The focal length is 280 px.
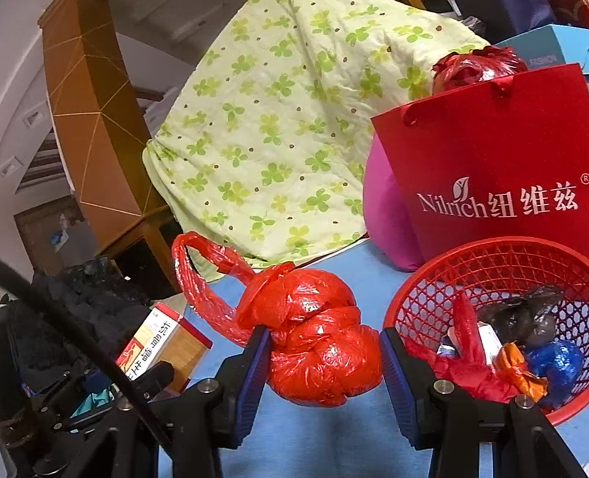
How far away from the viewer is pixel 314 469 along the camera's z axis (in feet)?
0.840

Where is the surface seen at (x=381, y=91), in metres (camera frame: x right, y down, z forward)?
(0.240, -0.430, 0.713)

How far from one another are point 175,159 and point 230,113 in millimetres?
338

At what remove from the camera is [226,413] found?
0.219 ft

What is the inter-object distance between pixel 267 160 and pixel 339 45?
55.8 centimetres

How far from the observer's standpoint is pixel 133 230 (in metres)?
1.144

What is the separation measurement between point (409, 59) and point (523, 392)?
0.730 m

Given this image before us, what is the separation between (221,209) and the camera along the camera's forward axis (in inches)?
46.40

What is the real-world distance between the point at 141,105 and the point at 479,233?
179.51 inches

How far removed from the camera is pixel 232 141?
117.8 centimetres

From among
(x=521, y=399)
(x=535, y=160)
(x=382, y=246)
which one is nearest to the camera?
(x=521, y=399)

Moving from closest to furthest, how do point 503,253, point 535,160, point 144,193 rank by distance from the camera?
point 535,160
point 503,253
point 144,193

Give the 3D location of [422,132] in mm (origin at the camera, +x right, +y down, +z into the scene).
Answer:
(162, -140, 322)

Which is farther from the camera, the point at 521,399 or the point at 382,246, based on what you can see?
the point at 382,246

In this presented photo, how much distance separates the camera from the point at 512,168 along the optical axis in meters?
0.249

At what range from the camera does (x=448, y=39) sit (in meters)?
0.501

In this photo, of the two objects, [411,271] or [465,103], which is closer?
[465,103]

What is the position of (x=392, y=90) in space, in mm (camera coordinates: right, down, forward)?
(261, -420, 680)

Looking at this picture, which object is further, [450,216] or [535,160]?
[450,216]

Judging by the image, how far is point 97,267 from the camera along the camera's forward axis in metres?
1.085

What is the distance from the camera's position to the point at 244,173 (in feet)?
3.895

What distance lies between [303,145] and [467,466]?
1171 mm

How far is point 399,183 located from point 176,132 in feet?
3.803
